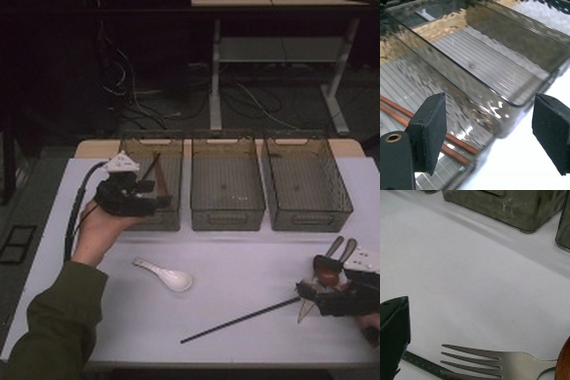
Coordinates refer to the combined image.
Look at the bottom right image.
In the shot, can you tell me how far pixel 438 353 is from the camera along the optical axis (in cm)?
14.8

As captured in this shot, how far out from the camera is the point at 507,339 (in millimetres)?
150

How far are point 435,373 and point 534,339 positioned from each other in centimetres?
7.0

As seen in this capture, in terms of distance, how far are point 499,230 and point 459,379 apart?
0.550ft

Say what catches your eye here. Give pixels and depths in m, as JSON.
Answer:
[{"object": "steel fork", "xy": [483, 363], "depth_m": 0.138}]

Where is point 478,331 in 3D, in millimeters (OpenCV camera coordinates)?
(2, 34, 157)

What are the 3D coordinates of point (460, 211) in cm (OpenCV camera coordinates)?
(-1.9, -9.5, 28.0)

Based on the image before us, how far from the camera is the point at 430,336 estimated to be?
15.7cm

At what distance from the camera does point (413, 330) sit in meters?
0.163

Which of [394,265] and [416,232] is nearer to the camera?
[394,265]

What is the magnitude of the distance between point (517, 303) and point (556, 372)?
65 millimetres

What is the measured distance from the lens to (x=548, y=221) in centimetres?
24.4

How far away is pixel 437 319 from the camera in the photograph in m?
0.168

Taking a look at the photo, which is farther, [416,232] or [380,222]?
[380,222]

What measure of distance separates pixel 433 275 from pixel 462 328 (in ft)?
0.219

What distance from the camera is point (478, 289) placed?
185 mm

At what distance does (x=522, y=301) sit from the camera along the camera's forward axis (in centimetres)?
17.2

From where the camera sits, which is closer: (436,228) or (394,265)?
(394,265)
